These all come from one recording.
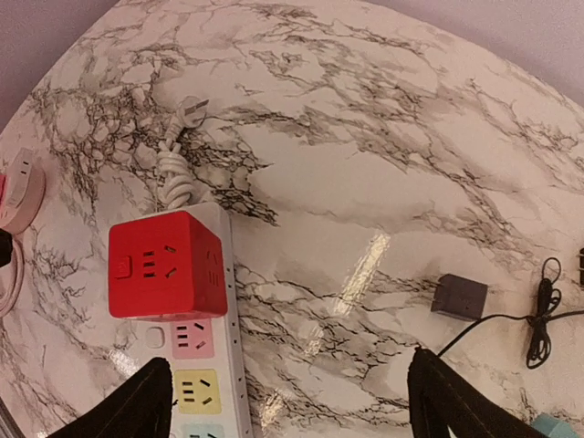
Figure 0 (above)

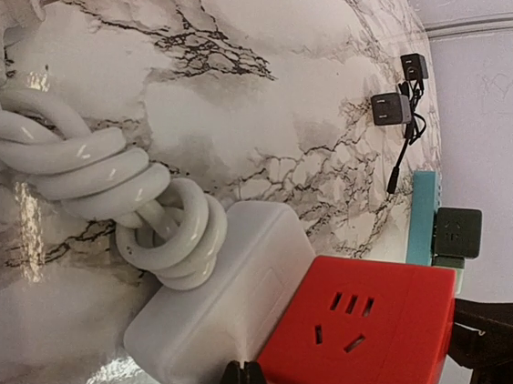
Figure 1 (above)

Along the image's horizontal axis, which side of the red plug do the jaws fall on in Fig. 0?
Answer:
right
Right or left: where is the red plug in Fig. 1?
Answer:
right
